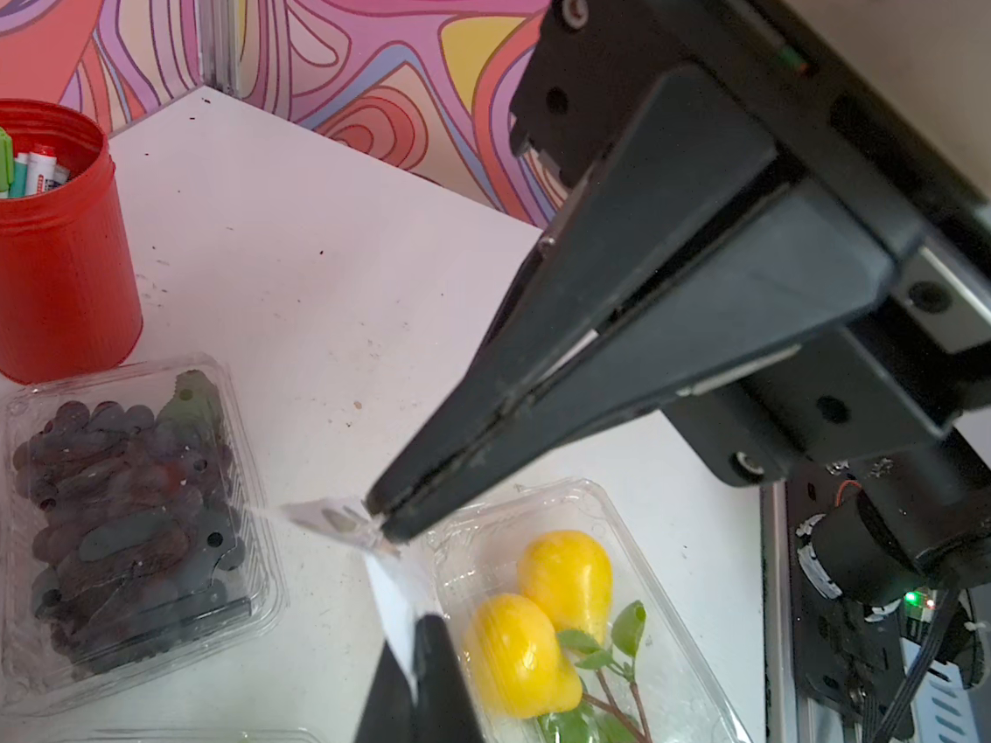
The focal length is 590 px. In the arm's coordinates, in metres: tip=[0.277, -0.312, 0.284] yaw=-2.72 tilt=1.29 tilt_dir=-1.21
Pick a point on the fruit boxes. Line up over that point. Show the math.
Fruit boxes: at (124, 522)
Going straight down, the gripper lands: below the image
Error right in the image ≈ -0.114 m
Error up in the image ≈ 0.120 m
Image right, in the arm's axes = (cos(yaw), sin(yaw)) = (cos(-2.72), sin(-2.72)) = (-0.912, -0.409)
Image up, in the arm's axes = (-sin(yaw), cos(yaw)) = (0.409, -0.912)
Move = error right · image right + error up · image up = -0.114 · (-0.912, -0.409) + 0.120 · (0.409, -0.912) = (0.153, -0.063) m
Target = tip + move = (0.277, -0.312) + (0.153, -0.063) = (0.430, -0.375) m
Distance to move = √(0.153² + (-0.063)²) = 0.165 m
Lined up already (within 0.02 m)? 0.165 ≥ 0.02, so no
